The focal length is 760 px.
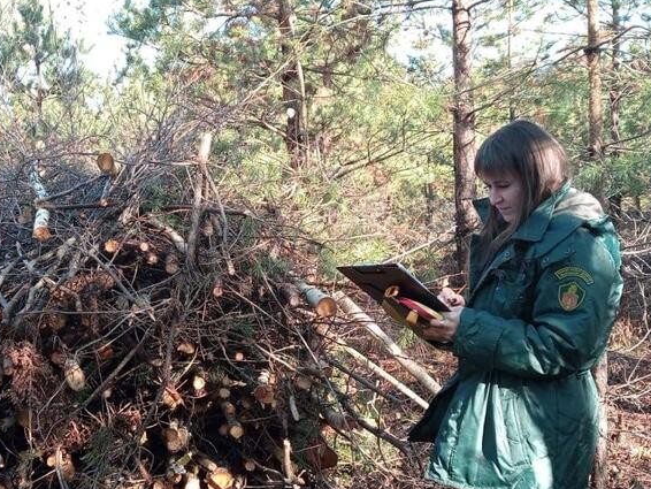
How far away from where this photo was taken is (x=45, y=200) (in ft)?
11.9

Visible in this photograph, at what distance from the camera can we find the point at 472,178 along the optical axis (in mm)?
5587

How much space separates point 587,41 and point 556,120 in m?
1.82

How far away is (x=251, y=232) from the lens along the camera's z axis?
363 centimetres

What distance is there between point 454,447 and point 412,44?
6037mm

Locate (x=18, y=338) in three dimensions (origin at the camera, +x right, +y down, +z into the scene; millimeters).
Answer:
(-1309, 400, 3134)

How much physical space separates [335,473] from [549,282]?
1.87 m

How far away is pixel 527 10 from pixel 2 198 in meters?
5.00

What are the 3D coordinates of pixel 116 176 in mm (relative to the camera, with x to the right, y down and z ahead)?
(-1022, -333, 3689)

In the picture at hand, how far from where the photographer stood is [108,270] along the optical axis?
3285mm

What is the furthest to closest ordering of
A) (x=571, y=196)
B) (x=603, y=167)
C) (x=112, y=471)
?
1. (x=603, y=167)
2. (x=112, y=471)
3. (x=571, y=196)

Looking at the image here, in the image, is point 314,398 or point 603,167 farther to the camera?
point 603,167

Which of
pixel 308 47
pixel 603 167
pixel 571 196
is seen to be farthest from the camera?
pixel 308 47

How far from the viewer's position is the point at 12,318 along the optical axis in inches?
123

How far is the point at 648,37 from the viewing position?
5.80 m

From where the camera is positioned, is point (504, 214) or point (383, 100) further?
point (383, 100)

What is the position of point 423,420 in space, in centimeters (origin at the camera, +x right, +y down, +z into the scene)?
(34, 61, 268)

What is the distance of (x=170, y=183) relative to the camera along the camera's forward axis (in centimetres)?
377

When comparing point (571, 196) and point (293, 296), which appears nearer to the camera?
point (571, 196)

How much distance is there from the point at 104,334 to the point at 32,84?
28.1 feet

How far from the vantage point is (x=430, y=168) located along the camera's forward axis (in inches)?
272

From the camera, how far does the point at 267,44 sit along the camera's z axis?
6.67m

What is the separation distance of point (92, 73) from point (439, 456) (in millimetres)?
8276
